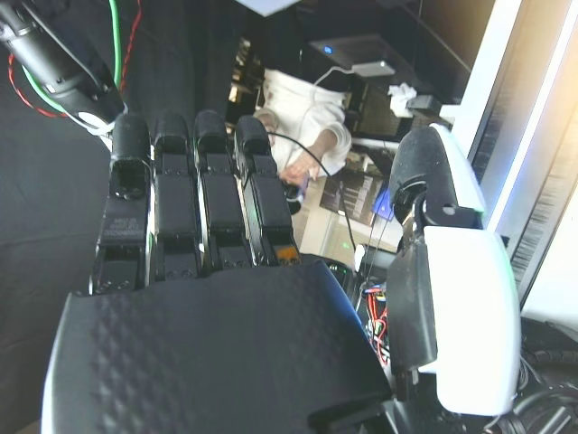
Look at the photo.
* **sensor-to-point at (318, 105) distance:** 1284 mm
* **depth at the point at (495, 190):** 384 mm
* **nearest pick (the point at (275, 114), the point at (443, 72)):** the point at (443, 72)
* **farthest of the point at (423, 60) and the point at (451, 87):** the point at (451, 87)
* **camera range to the point at (479, 85):** 449 mm
